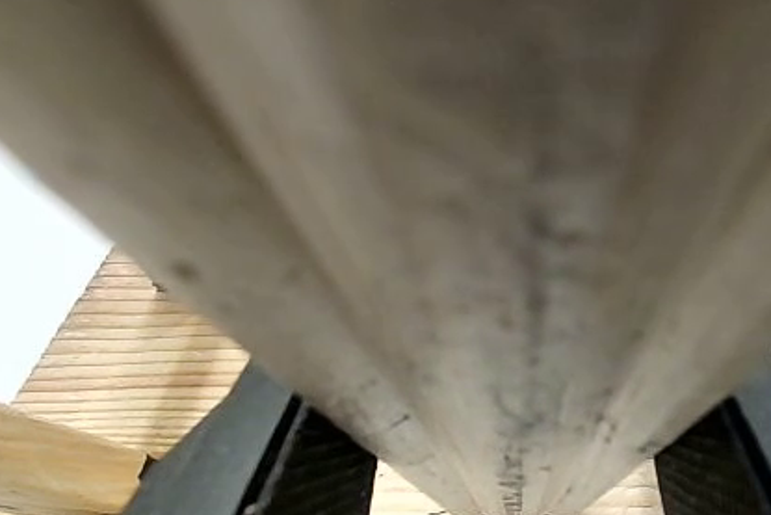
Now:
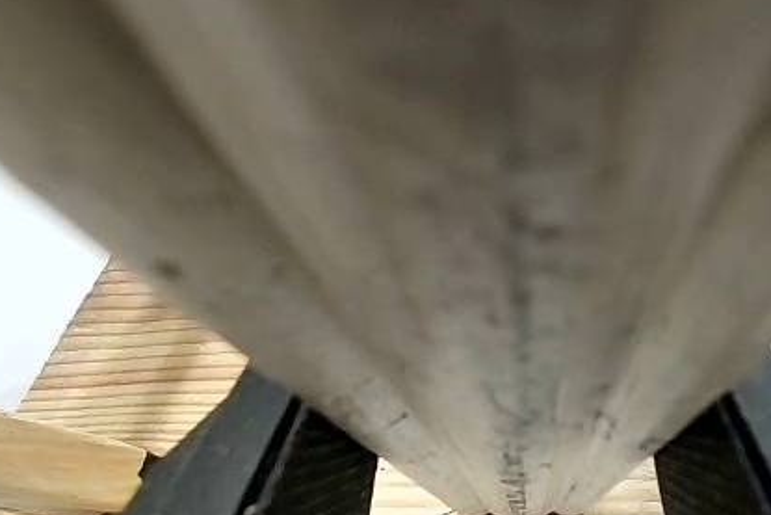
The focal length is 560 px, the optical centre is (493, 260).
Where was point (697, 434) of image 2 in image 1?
on the gripper
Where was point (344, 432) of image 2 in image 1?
on the gripper
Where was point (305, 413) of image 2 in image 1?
on the gripper
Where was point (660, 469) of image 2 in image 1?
on the gripper
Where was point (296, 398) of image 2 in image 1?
on the gripper
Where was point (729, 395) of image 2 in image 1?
on the gripper
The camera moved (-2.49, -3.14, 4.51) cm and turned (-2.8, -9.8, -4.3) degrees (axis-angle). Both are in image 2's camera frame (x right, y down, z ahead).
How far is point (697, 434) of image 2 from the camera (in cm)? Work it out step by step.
Same point in image 1: it moves with the camera, so can't triangulate
Estimated depth: about 7.0 cm
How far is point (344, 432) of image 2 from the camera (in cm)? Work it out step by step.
Same point in image 1: it moves with the camera, so can't triangulate
Estimated depth: about 7.2 cm
